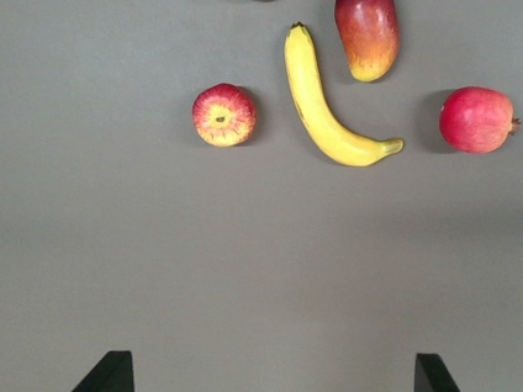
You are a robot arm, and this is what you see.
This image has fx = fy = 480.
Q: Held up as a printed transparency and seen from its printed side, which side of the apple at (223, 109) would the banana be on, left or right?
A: Right.
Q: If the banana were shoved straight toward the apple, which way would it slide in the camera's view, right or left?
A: Left.
